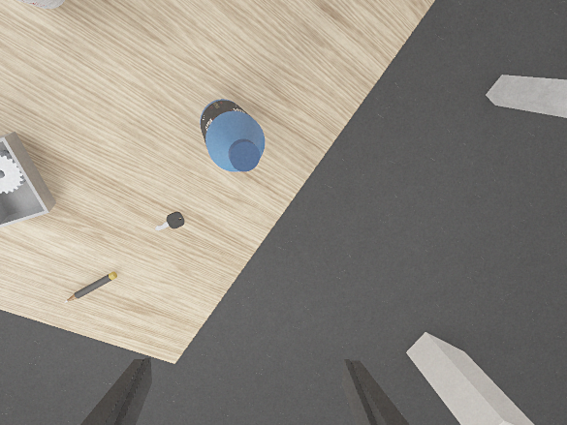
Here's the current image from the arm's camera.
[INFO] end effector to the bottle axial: 0.308 m
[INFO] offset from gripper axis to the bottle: 0.019 m to the left and 0.048 m up
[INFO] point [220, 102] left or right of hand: left
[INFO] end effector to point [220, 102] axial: 0.427 m
